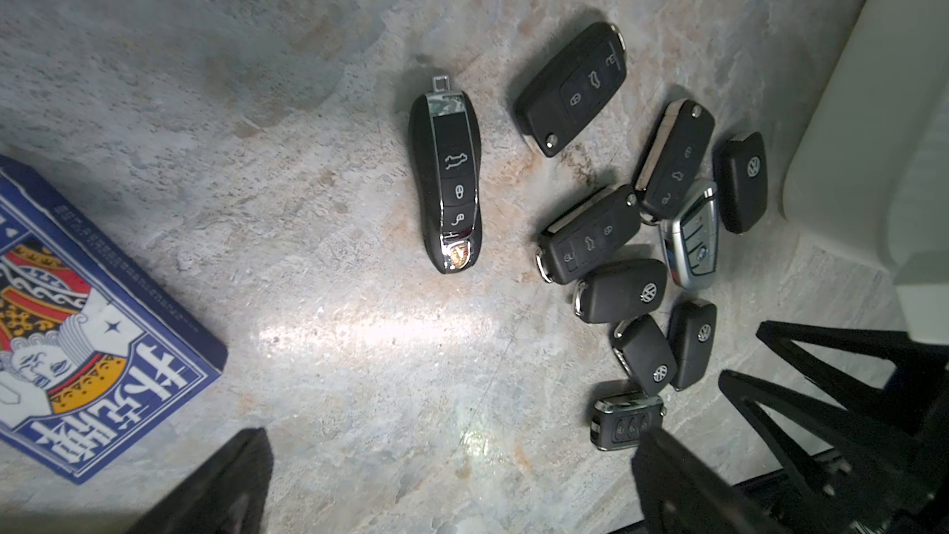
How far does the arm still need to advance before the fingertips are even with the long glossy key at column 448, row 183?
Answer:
It's 3.5 in.
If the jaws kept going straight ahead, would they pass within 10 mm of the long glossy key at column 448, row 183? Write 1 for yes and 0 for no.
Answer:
0
